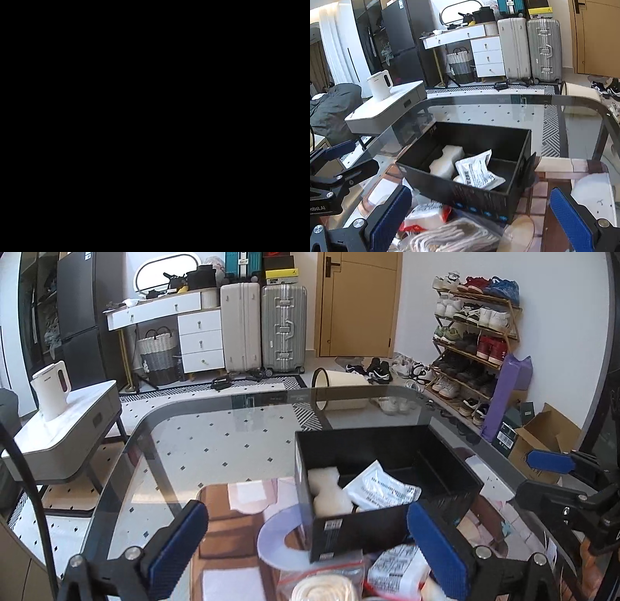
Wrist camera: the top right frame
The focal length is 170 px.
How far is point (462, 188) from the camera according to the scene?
0.608 feet

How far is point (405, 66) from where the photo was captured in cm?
229.3

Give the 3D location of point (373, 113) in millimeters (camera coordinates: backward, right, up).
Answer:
(-1035, -625, 94)

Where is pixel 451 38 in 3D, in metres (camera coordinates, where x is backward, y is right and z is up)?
(-1.836, -0.180, 1.043)

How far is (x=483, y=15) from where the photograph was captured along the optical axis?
1.594 m

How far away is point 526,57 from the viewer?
1.625 m

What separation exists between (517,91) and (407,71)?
1613 millimetres

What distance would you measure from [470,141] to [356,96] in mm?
1896

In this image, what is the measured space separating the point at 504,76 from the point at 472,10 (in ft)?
3.337

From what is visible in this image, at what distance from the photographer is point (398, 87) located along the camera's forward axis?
1475mm

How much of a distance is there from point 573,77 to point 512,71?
2.657 feet

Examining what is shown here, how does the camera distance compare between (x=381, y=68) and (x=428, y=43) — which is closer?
(x=428, y=43)

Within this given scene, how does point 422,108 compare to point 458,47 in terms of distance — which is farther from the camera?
point 458,47

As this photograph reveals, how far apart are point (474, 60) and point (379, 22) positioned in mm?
1792

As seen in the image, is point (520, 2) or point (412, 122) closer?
point (412, 122)

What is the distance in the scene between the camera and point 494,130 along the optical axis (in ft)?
0.881

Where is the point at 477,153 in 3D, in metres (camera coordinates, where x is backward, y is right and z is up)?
(-0.310, 0.023, -0.050)

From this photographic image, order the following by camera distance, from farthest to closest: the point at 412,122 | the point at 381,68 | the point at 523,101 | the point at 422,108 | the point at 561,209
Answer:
the point at 381,68, the point at 422,108, the point at 412,122, the point at 523,101, the point at 561,209

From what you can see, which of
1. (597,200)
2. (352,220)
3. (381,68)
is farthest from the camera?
(381,68)

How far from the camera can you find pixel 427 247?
12.8 cm

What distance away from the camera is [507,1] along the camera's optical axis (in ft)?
4.498

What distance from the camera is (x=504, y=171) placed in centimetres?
26.9

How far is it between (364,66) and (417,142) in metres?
3.217
